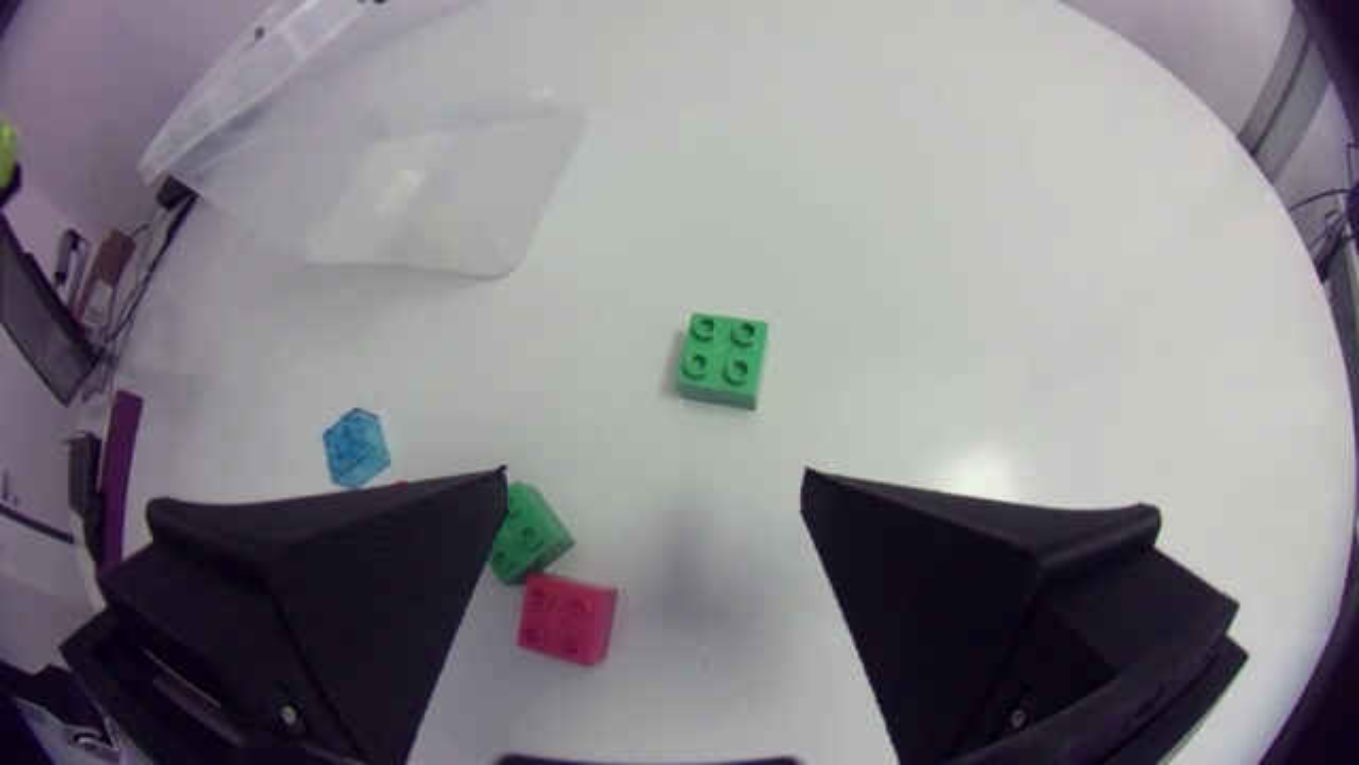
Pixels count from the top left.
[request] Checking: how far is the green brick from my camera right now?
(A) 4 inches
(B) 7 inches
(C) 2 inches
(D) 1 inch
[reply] B
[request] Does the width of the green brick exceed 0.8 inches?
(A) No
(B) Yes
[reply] B
